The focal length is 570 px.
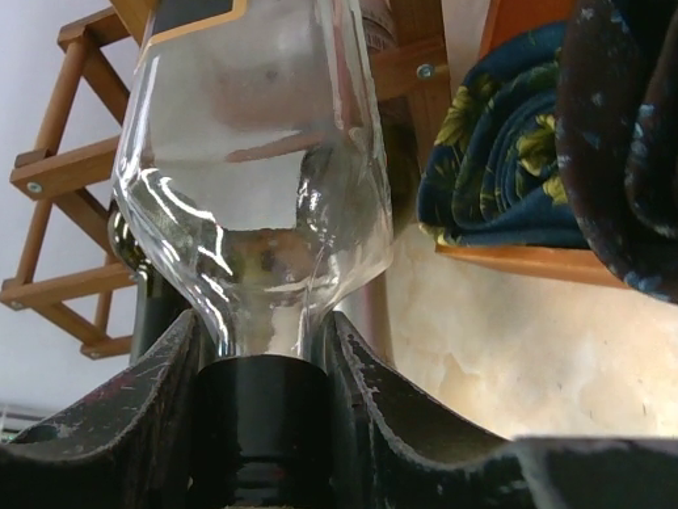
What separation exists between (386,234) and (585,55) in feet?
0.295

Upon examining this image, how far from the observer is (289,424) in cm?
7.8

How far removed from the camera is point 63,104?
316 millimetres

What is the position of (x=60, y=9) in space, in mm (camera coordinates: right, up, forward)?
(-249, 220, 479)

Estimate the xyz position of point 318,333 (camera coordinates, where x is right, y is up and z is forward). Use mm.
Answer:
(-5, -17, 124)

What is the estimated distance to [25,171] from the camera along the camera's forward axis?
28.6cm

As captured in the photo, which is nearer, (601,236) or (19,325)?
(601,236)

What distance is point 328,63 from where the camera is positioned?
0.135 meters

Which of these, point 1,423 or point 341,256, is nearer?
point 341,256

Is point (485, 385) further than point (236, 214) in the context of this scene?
Yes

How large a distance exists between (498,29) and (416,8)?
57mm

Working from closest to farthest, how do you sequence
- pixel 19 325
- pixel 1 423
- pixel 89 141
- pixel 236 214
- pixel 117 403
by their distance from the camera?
1. pixel 117 403
2. pixel 236 214
3. pixel 89 141
4. pixel 19 325
5. pixel 1 423

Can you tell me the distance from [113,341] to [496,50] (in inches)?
15.32

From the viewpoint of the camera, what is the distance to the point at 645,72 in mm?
182

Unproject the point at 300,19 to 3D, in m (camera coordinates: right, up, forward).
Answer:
(-0.010, 0.060, 0.144)

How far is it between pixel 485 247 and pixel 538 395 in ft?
0.247

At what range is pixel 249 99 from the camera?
13.0 cm

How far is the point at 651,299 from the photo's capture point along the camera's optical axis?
0.749 feet

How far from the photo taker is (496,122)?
254 millimetres

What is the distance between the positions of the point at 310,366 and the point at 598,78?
134 mm

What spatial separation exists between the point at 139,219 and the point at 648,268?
133 millimetres

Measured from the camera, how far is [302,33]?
0.459 feet

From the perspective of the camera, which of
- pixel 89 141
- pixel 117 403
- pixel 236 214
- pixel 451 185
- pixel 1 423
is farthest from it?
pixel 1 423
